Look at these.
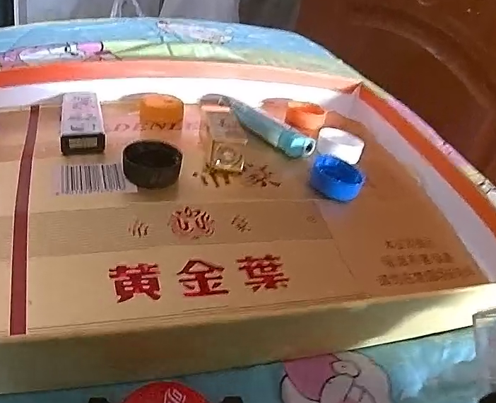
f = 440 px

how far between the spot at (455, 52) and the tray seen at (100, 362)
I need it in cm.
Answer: 73.2
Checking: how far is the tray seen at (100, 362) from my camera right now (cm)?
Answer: 11.8
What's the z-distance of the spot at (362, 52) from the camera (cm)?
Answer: 86.6
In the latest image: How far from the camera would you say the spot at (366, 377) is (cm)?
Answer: 15.5
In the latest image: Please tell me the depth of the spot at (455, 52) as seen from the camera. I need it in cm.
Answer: 64.7
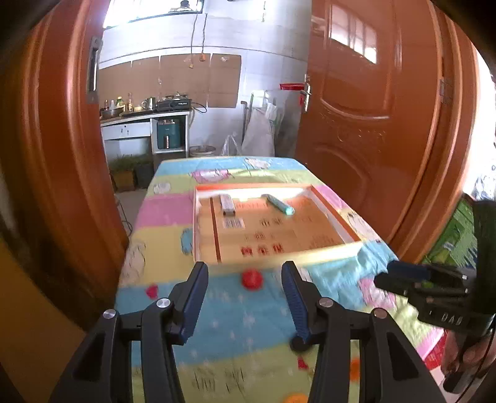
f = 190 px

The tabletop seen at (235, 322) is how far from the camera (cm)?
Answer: 21.3
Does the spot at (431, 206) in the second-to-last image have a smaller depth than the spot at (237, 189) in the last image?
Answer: Yes
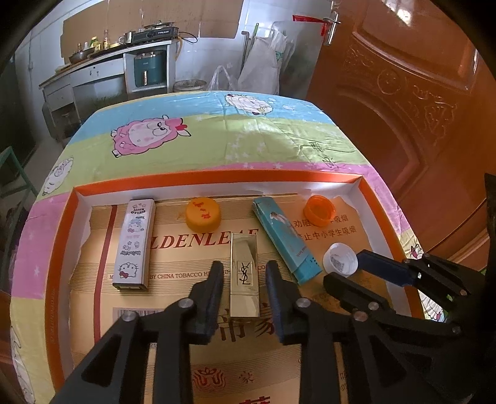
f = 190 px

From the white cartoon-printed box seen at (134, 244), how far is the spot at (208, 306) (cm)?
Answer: 7.8
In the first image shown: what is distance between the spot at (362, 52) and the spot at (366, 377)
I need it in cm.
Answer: 83.4
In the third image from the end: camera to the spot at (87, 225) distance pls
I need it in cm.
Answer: 18.2
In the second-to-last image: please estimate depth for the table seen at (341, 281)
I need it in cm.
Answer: 27.0
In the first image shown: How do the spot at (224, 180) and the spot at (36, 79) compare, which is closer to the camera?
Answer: spot at (224, 180)
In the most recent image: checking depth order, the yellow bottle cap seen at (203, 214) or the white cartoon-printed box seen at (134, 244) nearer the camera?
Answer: white cartoon-printed box
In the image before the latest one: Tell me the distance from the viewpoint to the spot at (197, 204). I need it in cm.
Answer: 39.7
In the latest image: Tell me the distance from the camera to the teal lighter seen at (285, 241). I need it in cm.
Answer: 14.1
